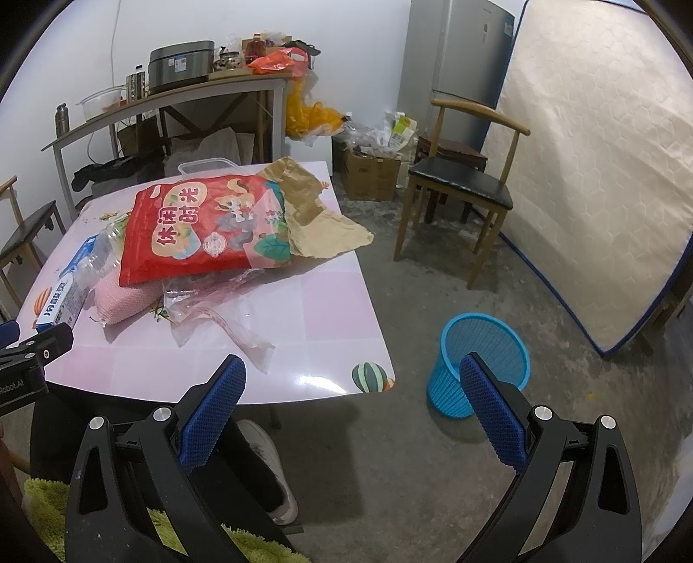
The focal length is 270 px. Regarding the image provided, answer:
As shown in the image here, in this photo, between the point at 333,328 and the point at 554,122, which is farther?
the point at 554,122

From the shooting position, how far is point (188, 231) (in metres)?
0.240

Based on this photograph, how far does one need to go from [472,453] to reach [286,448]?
492 millimetres

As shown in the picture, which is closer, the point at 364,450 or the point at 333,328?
the point at 333,328

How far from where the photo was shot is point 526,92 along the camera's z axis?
98.4cm

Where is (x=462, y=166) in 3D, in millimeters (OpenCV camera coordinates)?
(476, -517, 1011)

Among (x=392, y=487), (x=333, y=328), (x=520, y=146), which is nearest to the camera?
(x=333, y=328)

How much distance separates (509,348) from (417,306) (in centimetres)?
39.3

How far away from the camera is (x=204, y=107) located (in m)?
1.266

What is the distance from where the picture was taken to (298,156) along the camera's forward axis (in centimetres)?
152.9

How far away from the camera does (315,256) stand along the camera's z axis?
313mm

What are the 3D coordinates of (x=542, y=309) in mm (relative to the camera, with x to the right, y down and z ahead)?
(876, 110, 1001)

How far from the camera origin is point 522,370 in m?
0.540

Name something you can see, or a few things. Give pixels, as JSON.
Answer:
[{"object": "blue mesh bin", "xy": [505, 355]}, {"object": "mattress", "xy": [597, 173]}]

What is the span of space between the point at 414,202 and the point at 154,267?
1.518 meters

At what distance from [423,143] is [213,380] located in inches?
59.16

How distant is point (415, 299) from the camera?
0.973 meters

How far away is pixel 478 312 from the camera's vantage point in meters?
0.951
